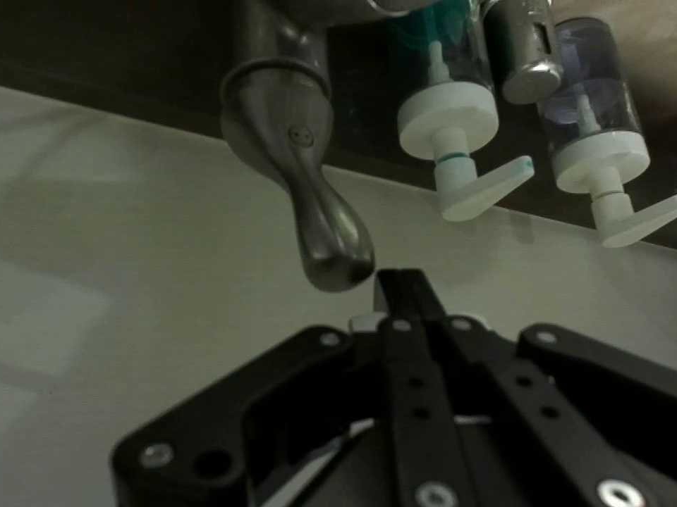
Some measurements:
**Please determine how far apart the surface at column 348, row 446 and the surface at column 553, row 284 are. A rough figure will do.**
Approx. 404 millimetres.

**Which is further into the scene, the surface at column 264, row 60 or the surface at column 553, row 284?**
The surface at column 553, row 284.

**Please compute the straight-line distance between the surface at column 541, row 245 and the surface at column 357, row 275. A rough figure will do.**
Approx. 333 millimetres.

